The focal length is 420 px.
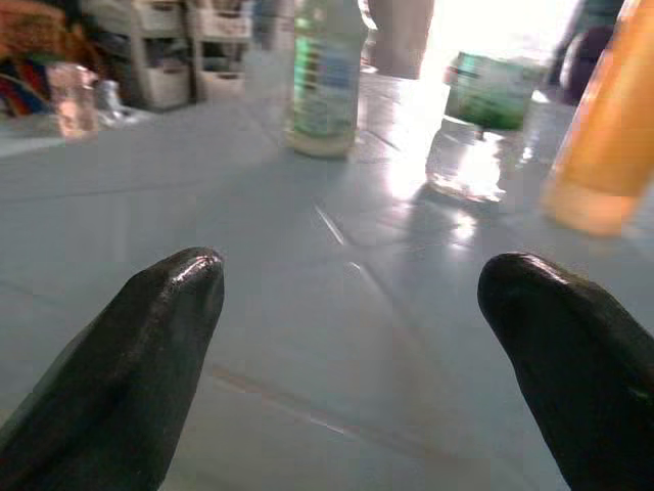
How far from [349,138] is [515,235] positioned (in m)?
0.156

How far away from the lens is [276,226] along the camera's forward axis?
22.7cm

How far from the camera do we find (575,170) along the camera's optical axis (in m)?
0.280

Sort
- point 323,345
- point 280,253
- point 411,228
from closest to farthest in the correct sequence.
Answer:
point 323,345, point 280,253, point 411,228

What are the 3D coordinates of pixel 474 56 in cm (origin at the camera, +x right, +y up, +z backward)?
(9.0, 12.1, -26.5)

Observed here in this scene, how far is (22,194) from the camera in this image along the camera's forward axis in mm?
223

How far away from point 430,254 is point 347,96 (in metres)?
0.167

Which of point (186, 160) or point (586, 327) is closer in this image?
point (586, 327)

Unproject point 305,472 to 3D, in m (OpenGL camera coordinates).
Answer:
(-0.008, -0.062, -0.114)

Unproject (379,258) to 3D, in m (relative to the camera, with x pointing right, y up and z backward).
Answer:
(0.023, -0.006, -0.212)

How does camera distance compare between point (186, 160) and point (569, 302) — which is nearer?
point (569, 302)

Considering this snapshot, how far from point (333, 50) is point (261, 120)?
0.376 ft

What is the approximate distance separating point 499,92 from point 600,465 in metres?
0.250

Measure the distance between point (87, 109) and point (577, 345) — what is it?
1.200 m

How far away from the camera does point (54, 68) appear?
38.52 inches

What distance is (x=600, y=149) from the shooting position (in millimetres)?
264

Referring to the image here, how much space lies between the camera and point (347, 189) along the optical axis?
0.928ft

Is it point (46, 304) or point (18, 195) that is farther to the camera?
point (18, 195)

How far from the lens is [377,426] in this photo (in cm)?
12.9

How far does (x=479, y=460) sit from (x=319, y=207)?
0.550 feet

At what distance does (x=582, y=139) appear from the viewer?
27.6 centimetres

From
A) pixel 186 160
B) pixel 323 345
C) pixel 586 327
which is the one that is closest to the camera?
pixel 586 327

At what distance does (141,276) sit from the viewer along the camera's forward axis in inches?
3.00
